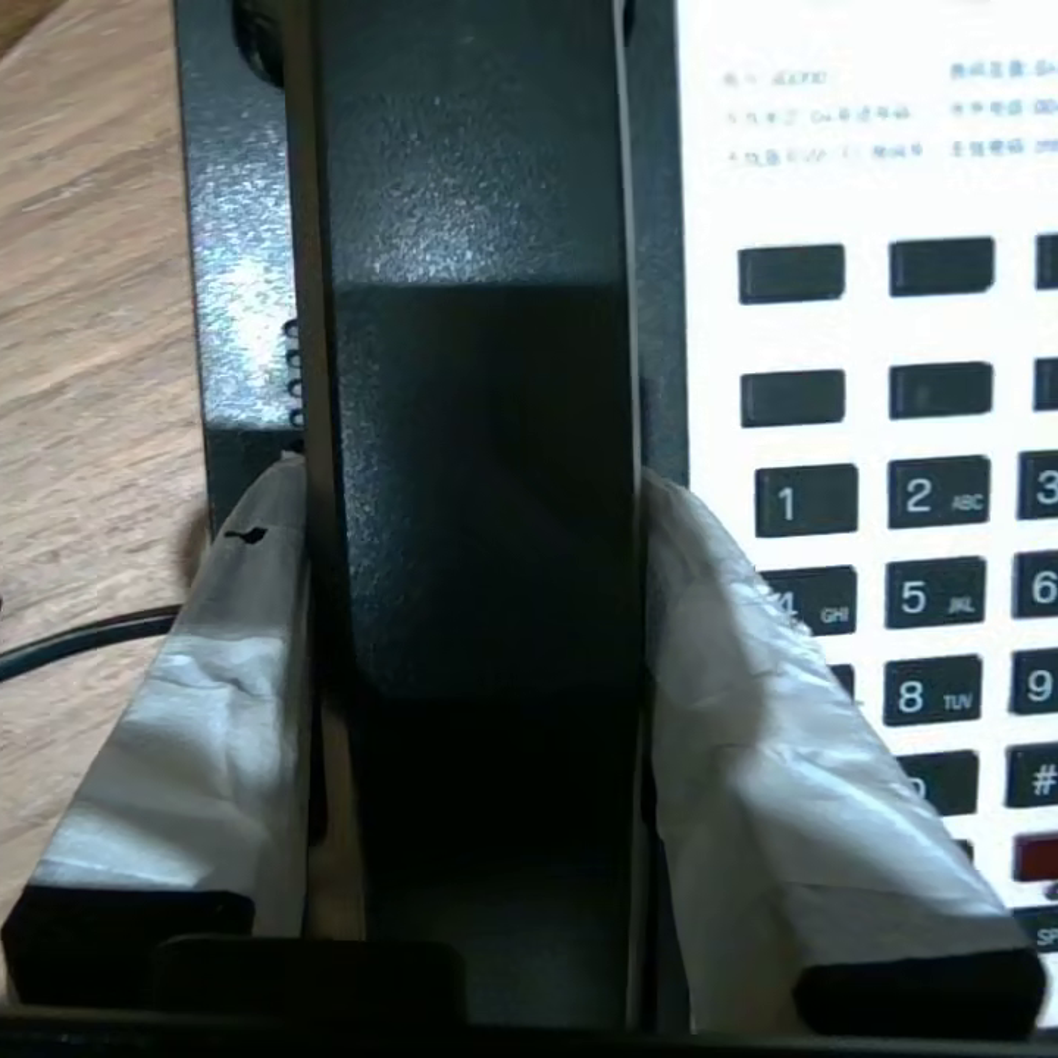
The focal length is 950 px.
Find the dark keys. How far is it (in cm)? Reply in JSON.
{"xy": [923, 500], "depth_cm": 14.0}
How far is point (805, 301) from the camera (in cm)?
13.6
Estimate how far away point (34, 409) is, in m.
0.174
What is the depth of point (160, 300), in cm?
17.4
